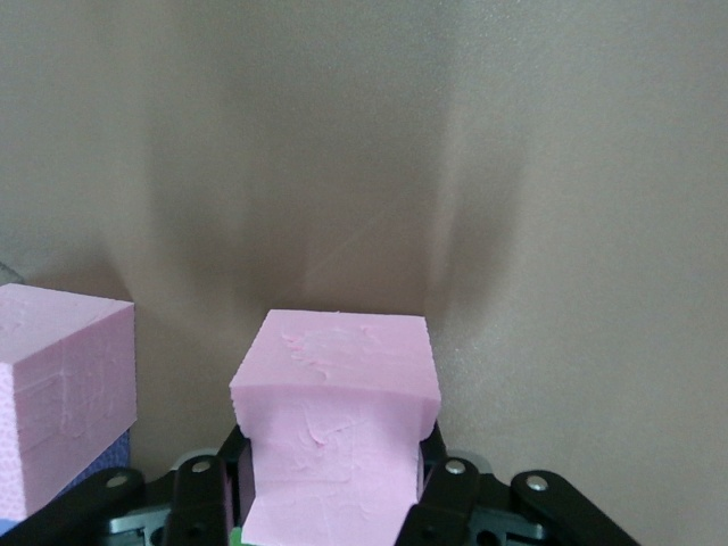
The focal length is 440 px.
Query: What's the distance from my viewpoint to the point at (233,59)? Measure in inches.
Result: 6.5 inches.
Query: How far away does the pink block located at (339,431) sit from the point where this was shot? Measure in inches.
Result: 5.0 inches.
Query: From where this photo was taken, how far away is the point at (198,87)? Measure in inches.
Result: 6.6 inches.
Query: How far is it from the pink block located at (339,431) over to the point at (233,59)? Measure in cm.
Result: 13.8 centimeters.
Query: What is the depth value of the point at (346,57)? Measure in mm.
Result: 160 millimeters.
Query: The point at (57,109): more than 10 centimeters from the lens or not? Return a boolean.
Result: True
